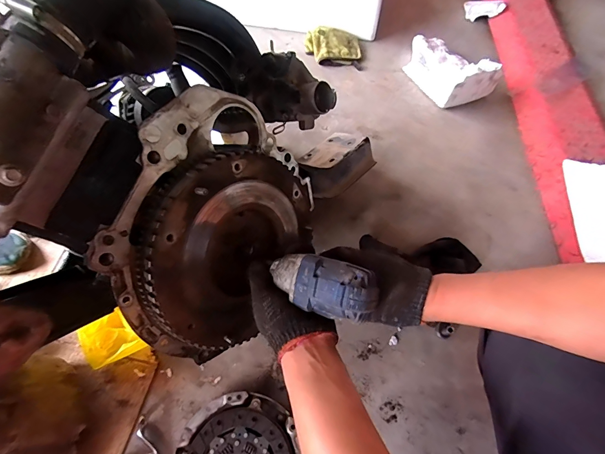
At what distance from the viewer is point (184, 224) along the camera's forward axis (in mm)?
348

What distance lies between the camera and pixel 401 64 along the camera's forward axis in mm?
1143

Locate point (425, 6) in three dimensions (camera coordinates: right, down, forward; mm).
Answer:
(457, -817, 1195)

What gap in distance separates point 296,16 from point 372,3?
295 millimetres

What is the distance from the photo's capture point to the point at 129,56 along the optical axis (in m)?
0.284

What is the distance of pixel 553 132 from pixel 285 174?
93.5 cm

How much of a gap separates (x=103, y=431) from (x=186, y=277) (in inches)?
18.70

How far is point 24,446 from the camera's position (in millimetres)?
431

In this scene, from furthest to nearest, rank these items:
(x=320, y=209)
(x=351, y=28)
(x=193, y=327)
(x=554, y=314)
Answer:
1. (x=351, y=28)
2. (x=320, y=209)
3. (x=193, y=327)
4. (x=554, y=314)

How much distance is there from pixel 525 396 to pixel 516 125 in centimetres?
93.7

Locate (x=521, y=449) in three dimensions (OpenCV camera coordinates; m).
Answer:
(0.248, 0.251, 0.365)

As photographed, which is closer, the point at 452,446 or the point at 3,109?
the point at 3,109

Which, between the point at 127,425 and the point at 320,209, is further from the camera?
the point at 320,209

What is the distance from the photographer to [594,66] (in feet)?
3.777

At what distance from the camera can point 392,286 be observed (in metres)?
0.366

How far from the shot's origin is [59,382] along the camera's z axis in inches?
20.94

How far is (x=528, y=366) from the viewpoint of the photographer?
0.345 m

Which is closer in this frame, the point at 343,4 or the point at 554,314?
the point at 554,314

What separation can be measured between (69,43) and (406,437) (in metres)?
0.736

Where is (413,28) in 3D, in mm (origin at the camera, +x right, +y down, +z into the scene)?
(394, -707, 1149)

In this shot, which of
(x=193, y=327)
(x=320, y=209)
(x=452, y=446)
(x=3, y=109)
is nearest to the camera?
(x=3, y=109)

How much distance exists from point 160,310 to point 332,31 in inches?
44.99

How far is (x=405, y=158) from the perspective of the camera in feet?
3.034
